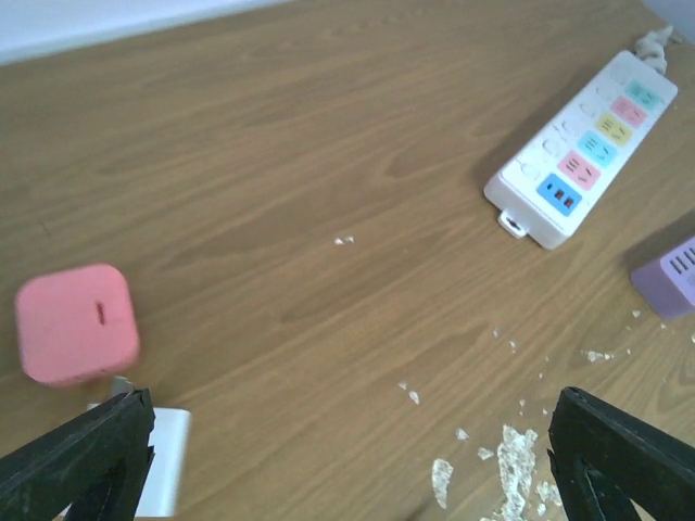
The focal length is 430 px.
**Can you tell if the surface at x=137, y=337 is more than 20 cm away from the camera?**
yes

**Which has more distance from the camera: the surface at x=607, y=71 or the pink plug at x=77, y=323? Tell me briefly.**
Farther: the surface at x=607, y=71

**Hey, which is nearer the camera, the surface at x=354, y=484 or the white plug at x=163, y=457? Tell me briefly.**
The white plug at x=163, y=457 is closest.

